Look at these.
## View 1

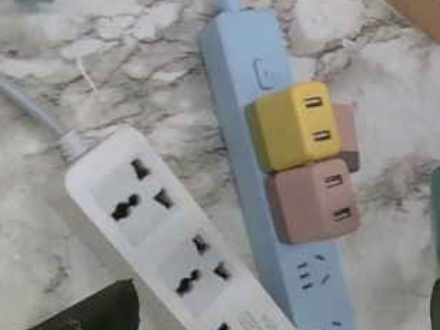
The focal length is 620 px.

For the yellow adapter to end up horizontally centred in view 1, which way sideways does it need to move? left
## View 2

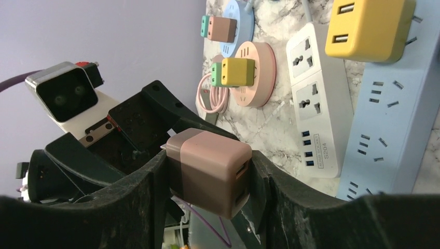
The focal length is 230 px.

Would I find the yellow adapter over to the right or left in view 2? right
